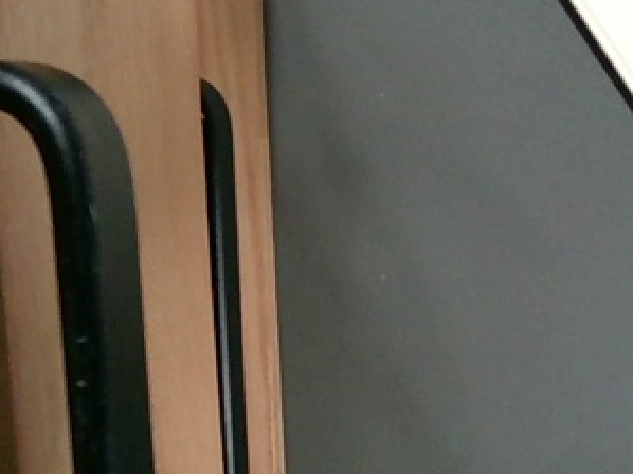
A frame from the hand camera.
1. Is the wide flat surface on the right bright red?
No, it's dark grey.
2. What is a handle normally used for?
It is used for gripping something so you can pull or move it.
3. How far does the camera sit from the spot at (212, 149) in millimetres? A rough figure will do.
Roughly 278 millimetres
4. Tell me the distance between the camera and the handle @ (94, 348). (in millimetres) A rough figure will do.
Roughly 127 millimetres
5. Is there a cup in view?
No, there is no cup in view.
6. So how far away from us is the spot at (418, 373) in this picture in millimetres? A rough figure will do.
Roughly 405 millimetres
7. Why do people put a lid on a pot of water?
A lid keeps the heat in so the water boils faster.
